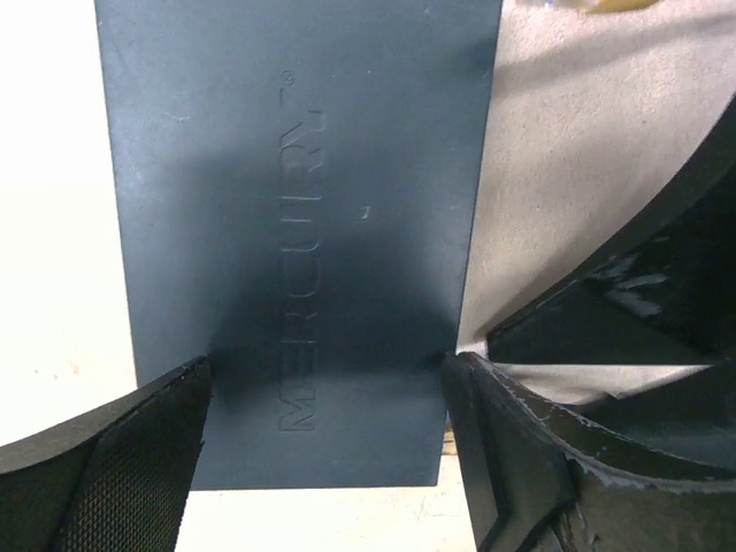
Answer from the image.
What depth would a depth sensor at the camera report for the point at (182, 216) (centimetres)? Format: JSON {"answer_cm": 13.4}
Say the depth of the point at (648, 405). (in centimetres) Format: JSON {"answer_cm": 10.6}
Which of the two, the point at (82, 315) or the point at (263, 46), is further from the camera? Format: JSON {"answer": "point at (82, 315)"}
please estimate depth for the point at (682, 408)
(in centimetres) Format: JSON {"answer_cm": 9.9}
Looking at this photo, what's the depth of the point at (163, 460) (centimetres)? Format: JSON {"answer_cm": 10.4}
